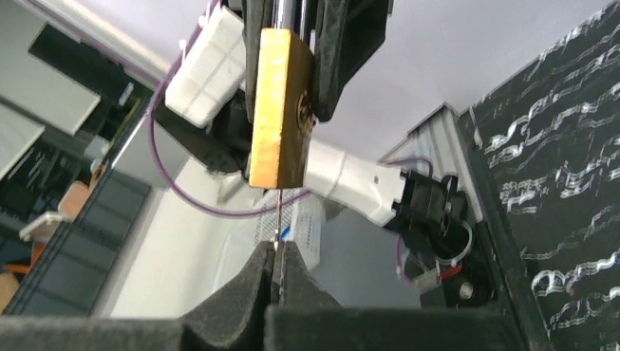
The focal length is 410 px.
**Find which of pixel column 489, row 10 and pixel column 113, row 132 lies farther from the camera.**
pixel column 113, row 132

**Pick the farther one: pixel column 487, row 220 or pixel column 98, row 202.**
pixel column 98, row 202

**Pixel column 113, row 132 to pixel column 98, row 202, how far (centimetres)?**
roughly 107.2 centimeters

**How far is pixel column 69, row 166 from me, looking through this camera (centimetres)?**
roughly 284.7 centimeters

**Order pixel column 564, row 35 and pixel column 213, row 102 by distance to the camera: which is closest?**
pixel column 213, row 102

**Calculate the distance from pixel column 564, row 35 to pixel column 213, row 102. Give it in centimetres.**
roughly 57.0 centimeters

